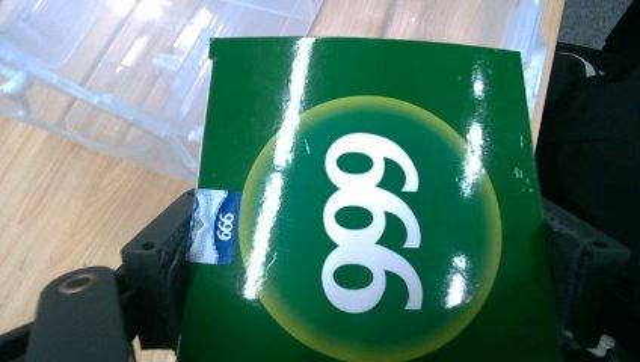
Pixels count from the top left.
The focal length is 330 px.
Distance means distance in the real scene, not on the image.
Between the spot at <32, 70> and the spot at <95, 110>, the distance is 4.0 inches.
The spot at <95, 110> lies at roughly 13.0 inches from the camera.
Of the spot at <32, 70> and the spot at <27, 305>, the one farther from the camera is the spot at <32, 70>.
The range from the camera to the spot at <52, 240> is 11.6 inches.
